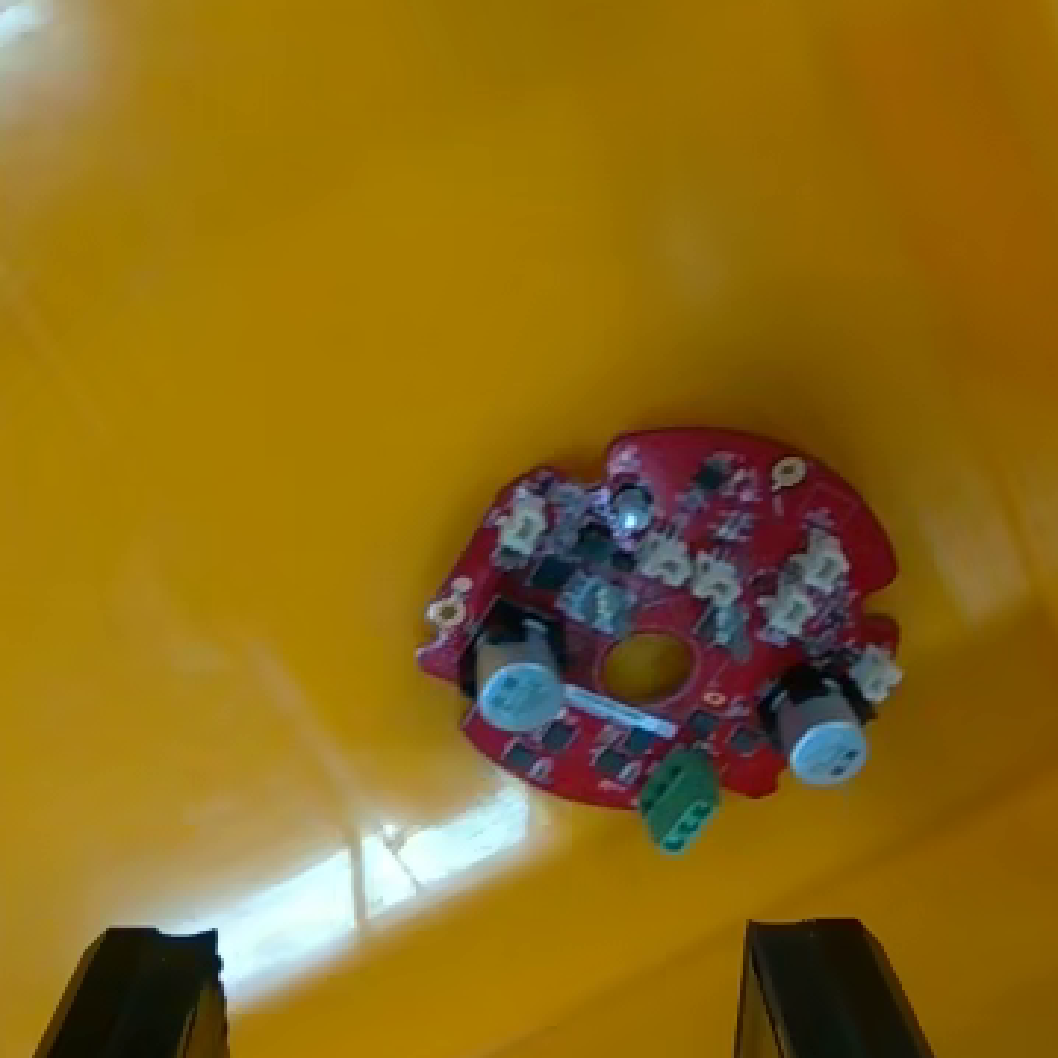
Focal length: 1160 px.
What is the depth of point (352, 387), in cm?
21.5
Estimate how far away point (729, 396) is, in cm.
22.5
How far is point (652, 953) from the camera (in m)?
0.265
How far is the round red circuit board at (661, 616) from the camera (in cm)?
22.6
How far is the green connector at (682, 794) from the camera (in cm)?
24.0
